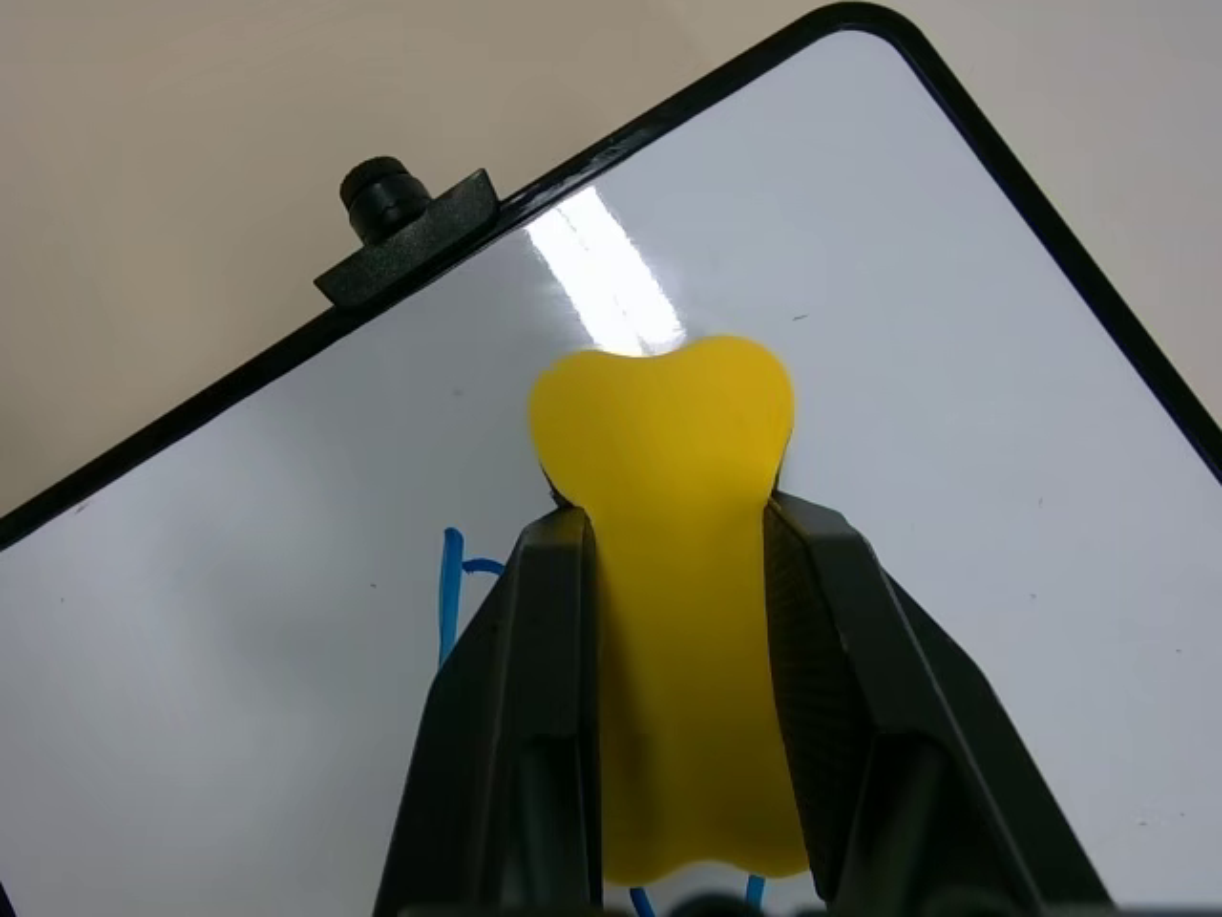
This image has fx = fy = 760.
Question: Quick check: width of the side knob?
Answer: approx. 1.1 centimetres

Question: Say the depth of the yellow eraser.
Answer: approx. 9.6 centimetres

